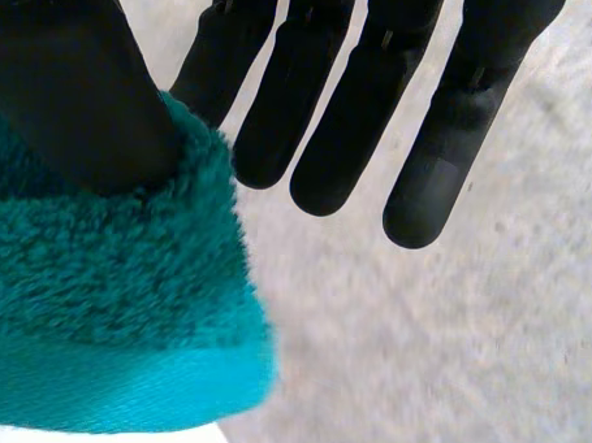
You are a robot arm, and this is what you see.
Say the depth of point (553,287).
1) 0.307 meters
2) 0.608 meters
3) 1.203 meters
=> 2
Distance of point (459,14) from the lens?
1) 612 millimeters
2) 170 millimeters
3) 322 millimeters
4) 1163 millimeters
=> 1
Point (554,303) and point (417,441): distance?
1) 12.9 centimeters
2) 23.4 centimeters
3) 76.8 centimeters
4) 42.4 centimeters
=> 2
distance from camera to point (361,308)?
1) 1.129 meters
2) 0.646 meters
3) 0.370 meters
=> 2
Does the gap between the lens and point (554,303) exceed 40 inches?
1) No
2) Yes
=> 1
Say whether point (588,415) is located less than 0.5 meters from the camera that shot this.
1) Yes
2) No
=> 2
